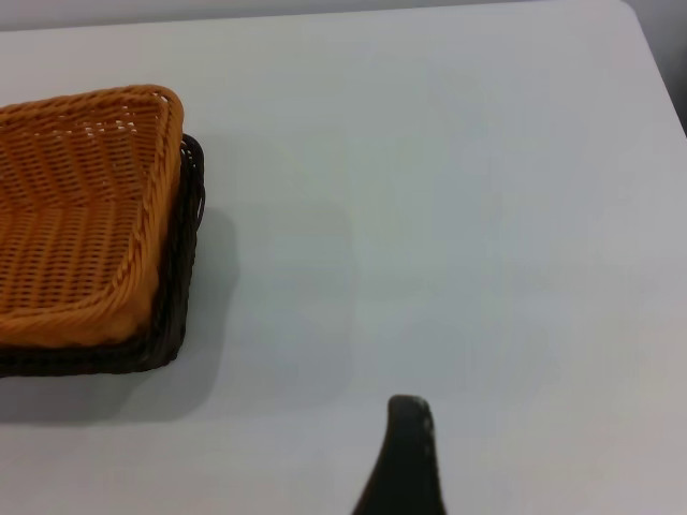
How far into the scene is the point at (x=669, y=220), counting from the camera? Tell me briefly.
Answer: Around 56.8 centimetres.
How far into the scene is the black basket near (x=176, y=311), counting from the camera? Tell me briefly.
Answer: Around 46.6 centimetres.
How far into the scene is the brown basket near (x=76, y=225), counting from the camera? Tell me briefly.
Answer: Around 58.2 centimetres.
